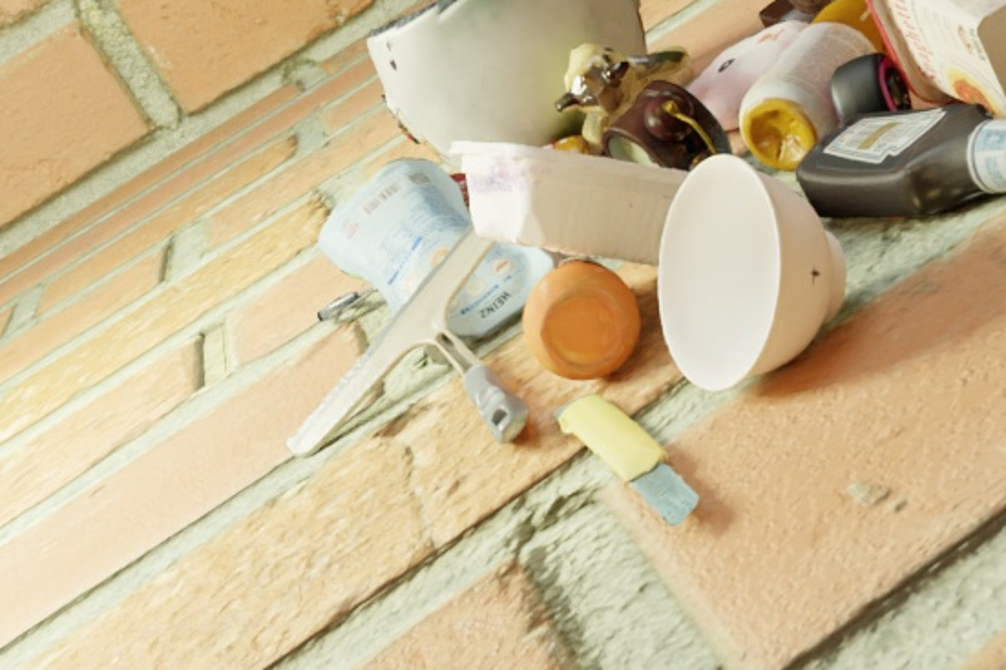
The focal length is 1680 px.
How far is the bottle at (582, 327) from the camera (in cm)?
99.9
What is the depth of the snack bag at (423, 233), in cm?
118.2
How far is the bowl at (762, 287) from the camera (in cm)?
85.0
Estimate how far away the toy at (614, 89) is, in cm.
124.4
